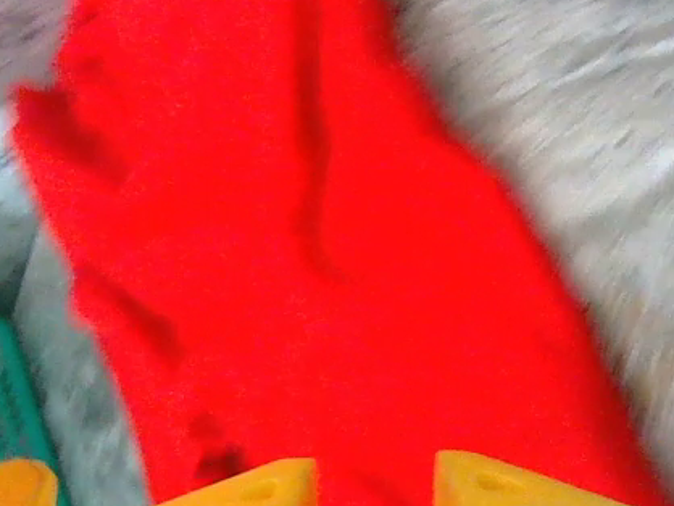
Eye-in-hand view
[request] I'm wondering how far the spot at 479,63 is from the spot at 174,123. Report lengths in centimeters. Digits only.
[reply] 12.4
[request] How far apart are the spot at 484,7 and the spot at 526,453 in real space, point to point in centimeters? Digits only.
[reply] 9.2
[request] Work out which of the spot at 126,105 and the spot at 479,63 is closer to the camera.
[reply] spot at 479,63
